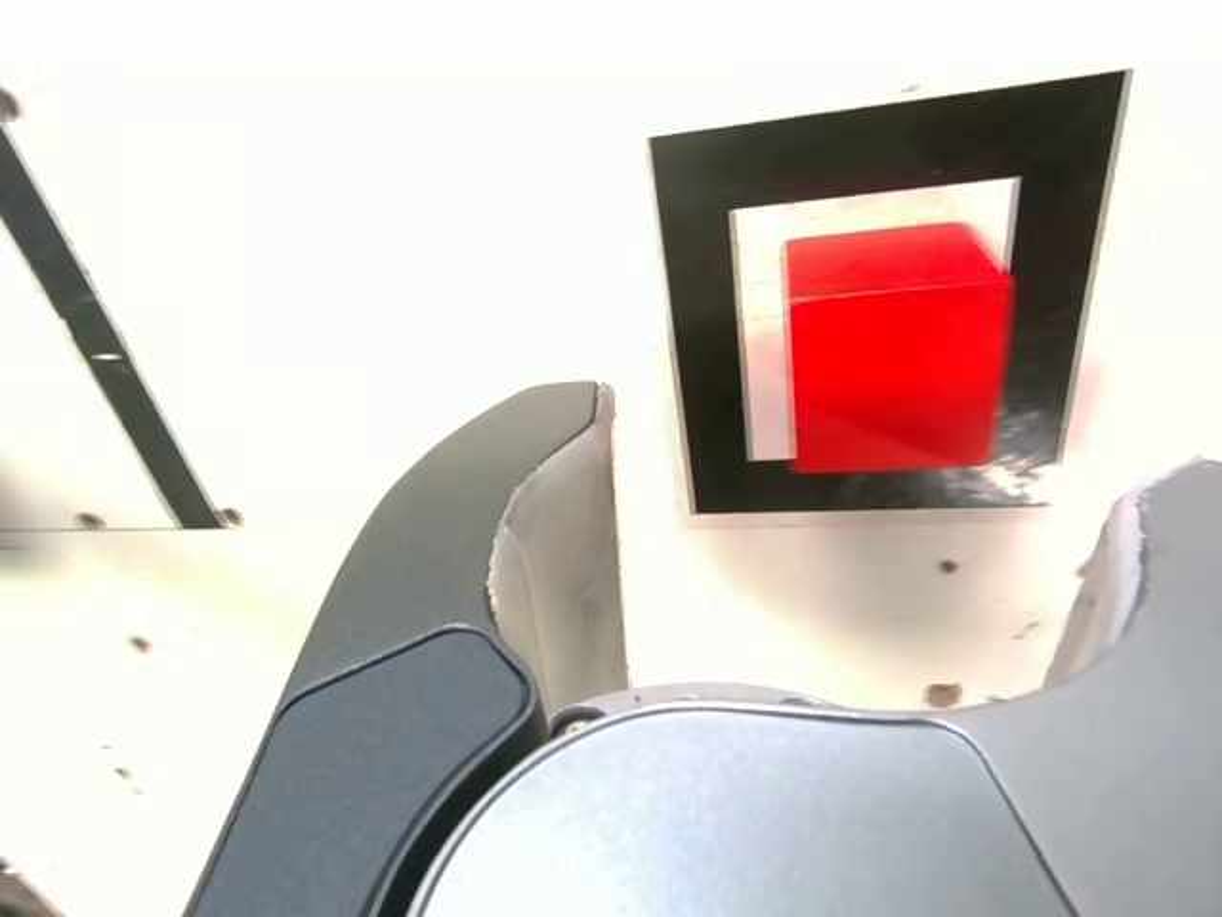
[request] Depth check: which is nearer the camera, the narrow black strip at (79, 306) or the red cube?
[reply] red cube
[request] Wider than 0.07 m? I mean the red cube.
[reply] no
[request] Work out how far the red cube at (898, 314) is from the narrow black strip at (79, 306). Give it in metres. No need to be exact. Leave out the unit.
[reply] 0.23
